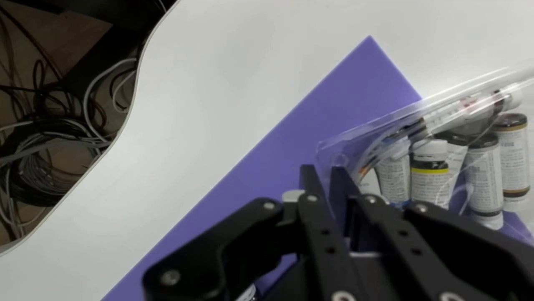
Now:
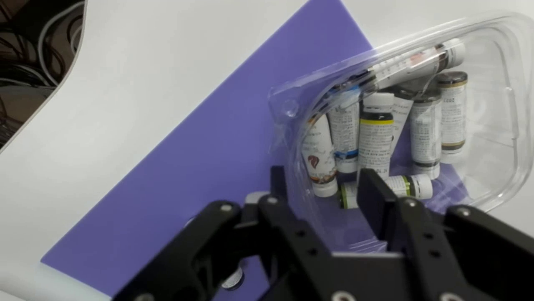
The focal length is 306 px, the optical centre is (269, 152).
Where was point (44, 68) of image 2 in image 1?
[88, 121]
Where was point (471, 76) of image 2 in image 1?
[530, 119]
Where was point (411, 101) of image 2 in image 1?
[466, 147]
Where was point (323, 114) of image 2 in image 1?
[372, 167]
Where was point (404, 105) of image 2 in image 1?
[458, 151]
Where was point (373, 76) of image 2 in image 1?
[423, 126]
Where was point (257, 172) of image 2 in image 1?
hidden
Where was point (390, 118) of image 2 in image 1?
[445, 166]
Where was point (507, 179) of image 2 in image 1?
out of view
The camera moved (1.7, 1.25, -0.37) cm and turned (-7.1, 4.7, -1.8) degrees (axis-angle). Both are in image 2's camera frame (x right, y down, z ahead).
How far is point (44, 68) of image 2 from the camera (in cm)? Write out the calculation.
Same point in image 1: (88, 121)
Lens distortion: small
With the camera's turn undone = (88, 121) rotated by (7.1, -4.7, 1.8) degrees = (49, 73)
Disparity in x = 49 - 44 = 5 px, too small to triangulate
Depth by eye ≈ 82.8 cm
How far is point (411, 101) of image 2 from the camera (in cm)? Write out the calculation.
Same point in image 1: (466, 147)
Lens distortion: small
With the camera's turn undone = (466, 147) rotated by (7.1, -4.7, 1.8) degrees = (434, 116)
Disparity in x = 434 - 411 = 23 px
Pixels from centre = 434 - 269 = 165 px
Depth = (focal length · move right - pixels from centre · move ahead) / disparity = (306 · 1.7 - 165 · (-0.37)) / 23 = (520.2 - (-61.05)) / 23 = 581.25 / 23 = 25.3 cm
